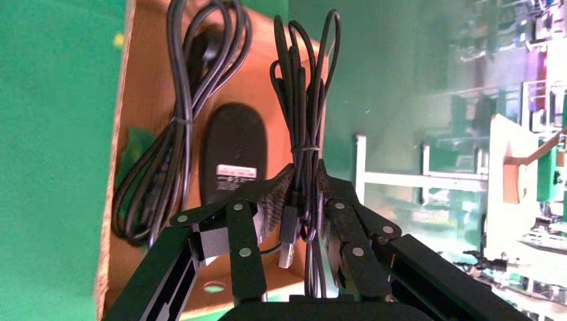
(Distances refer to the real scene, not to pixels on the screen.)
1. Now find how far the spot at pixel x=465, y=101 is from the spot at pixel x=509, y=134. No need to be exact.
151cm
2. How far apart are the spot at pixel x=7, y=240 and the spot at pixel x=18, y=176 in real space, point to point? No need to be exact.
4cm
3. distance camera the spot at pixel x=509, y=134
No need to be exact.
120cm
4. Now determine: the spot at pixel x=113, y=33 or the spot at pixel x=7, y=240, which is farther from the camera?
the spot at pixel x=113, y=33
